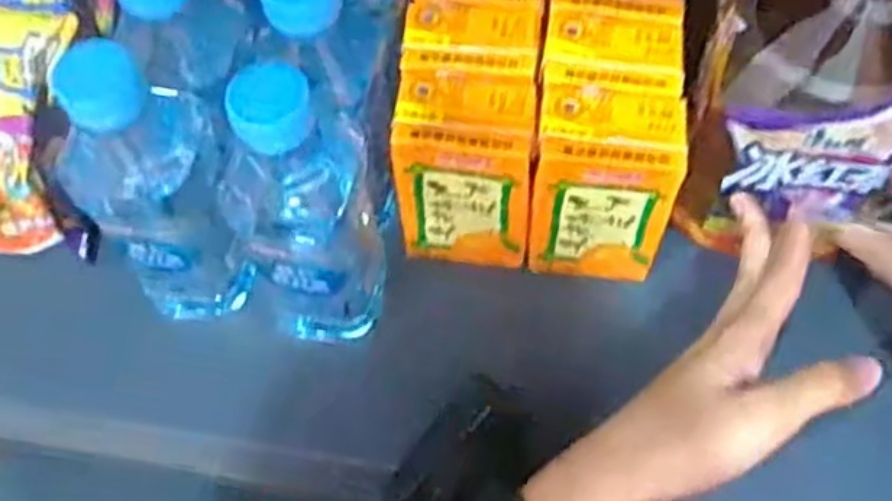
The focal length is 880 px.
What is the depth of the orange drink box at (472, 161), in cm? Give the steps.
Edges: (463, 69), (463, 262)
Real size ≈ 9.8 cm
Apparent size = 262 - 69 = 193 px
Depth = focal length × real size / apparent size = 880 × 9.8 / 193 = 44.7 cm
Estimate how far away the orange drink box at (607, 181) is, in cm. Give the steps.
Edges: (607, 87), (607, 279)
Real size ≈ 9.7 cm
Apparent size = 279 - 87 = 192 px
Depth = focal length × real size / apparent size = 880 × 9.7 / 192 = 44.5 cm
